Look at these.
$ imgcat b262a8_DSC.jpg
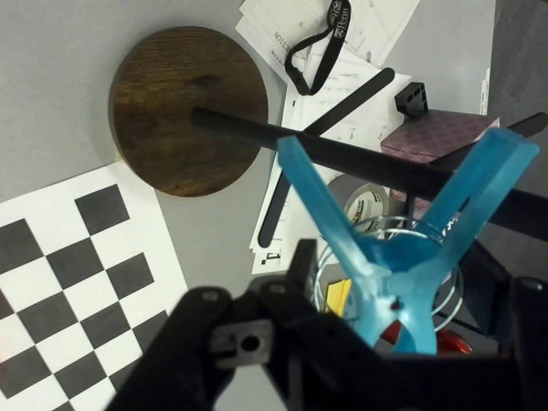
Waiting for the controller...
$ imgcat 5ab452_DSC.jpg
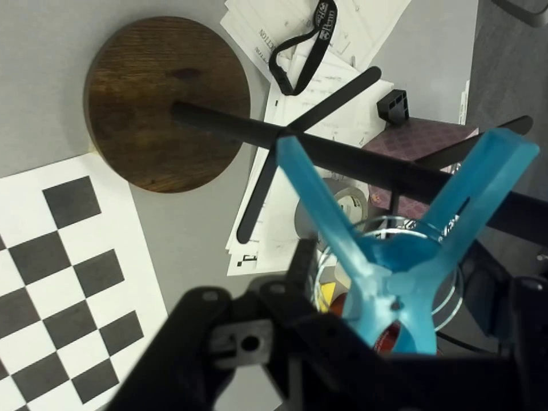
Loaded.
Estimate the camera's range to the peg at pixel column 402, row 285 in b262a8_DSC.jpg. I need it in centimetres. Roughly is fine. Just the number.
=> 14
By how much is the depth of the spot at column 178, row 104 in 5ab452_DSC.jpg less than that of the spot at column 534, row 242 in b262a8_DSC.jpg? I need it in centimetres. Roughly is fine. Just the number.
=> 283
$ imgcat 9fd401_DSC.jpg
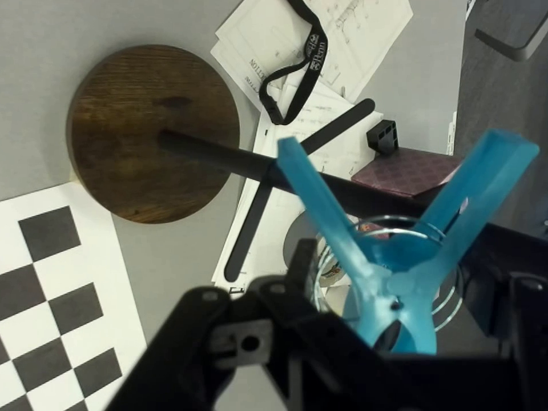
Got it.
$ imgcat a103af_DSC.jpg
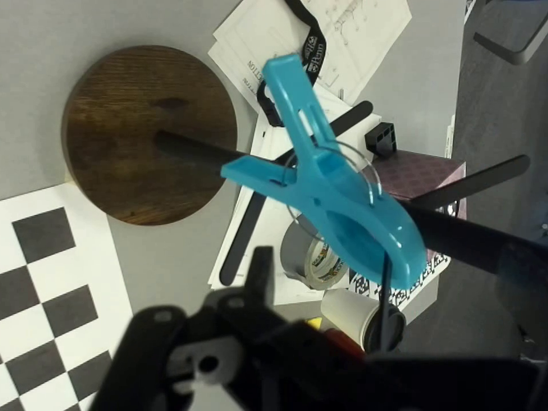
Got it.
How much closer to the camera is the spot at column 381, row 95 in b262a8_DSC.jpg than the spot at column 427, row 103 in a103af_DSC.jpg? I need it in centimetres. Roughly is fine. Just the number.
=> 11
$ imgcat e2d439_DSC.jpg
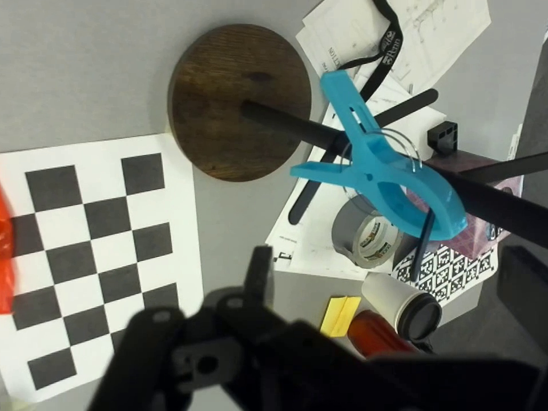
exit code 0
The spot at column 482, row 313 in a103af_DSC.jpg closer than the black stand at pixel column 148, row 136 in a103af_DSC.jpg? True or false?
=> False
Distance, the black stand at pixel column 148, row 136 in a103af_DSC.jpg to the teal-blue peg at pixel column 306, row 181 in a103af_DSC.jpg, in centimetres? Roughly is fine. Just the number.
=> 24
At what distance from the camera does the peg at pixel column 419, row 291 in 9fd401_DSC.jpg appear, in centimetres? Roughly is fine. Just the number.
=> 15
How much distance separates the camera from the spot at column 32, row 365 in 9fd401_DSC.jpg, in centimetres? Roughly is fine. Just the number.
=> 40
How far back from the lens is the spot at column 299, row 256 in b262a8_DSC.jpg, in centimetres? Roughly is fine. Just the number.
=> 14
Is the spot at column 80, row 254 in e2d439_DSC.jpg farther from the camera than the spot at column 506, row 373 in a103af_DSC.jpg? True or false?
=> True
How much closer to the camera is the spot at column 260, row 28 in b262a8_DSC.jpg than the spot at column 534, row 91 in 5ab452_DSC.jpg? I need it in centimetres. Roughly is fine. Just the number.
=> 230
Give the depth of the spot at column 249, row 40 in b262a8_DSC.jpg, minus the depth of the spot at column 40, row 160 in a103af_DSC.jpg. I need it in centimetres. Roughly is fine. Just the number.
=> 9
